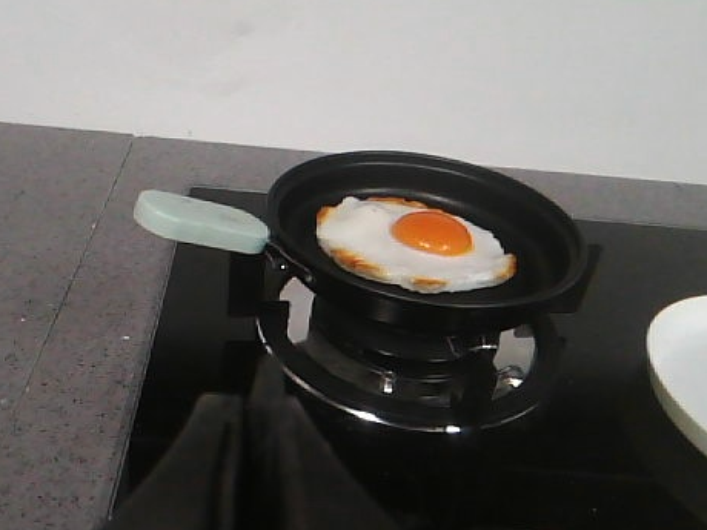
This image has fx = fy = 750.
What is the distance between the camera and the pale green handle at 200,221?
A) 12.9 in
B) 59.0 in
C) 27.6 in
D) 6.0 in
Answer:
A
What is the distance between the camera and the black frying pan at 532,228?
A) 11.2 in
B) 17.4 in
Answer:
B
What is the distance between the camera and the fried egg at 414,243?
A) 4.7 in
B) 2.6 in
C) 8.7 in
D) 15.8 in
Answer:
D
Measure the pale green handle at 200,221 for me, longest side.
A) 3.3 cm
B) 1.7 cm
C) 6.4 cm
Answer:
C
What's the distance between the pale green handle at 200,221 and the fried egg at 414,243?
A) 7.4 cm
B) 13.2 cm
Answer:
B
